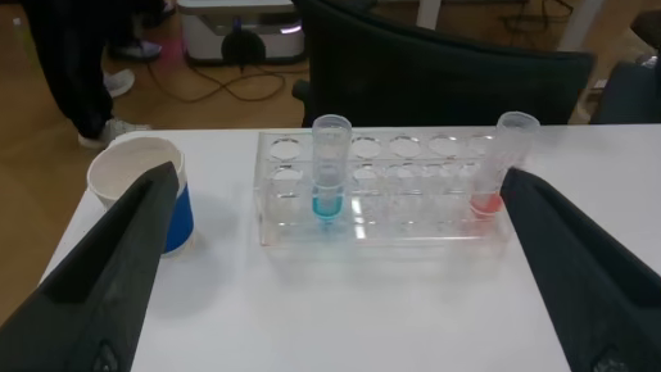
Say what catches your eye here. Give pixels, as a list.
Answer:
- blue cup (180, 222)

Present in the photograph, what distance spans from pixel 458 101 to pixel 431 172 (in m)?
0.208

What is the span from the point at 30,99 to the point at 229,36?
921mm

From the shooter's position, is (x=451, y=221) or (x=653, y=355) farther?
(x=451, y=221)

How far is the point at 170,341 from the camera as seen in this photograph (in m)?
0.316

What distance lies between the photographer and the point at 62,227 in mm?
1261

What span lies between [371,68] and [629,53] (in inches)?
45.37

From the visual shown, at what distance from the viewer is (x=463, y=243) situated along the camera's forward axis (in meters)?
0.394

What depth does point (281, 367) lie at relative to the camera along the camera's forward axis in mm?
308

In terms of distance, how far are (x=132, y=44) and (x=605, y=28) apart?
2442 millimetres

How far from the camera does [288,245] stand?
1.262ft

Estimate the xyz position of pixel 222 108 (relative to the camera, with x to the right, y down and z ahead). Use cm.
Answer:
(-45.5, -32.6, 172.5)

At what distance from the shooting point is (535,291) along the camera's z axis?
1.189ft

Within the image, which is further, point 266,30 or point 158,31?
point 158,31

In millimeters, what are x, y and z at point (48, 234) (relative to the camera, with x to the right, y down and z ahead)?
(-893, 152, 1244)

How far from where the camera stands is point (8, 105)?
1707mm

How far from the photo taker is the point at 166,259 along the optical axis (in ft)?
1.206

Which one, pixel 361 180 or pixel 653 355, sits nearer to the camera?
pixel 653 355
